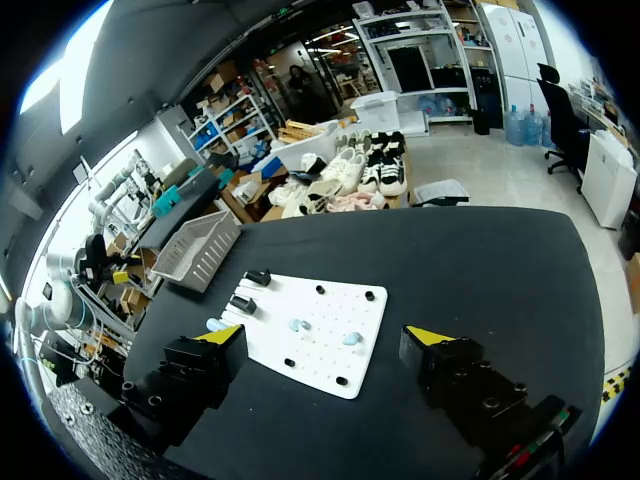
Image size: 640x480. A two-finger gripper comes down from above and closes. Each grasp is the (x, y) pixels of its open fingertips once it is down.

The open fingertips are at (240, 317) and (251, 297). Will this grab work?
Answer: Yes

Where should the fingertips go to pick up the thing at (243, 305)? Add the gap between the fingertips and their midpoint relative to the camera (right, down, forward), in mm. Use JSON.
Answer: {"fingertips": [[245, 318], [254, 298]], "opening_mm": 43, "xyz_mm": [-133, 102, 350]}

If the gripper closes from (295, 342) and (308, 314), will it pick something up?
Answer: Yes

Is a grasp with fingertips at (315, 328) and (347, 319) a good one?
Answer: No

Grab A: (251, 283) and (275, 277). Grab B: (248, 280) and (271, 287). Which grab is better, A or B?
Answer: B

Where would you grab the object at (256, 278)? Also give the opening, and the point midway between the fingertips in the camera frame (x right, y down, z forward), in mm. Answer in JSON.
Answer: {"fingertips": [[252, 293], [267, 267]], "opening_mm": 62, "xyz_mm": [-123, 56, 389]}

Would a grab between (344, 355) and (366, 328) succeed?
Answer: Yes

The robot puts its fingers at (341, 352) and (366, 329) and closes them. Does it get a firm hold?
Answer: Yes

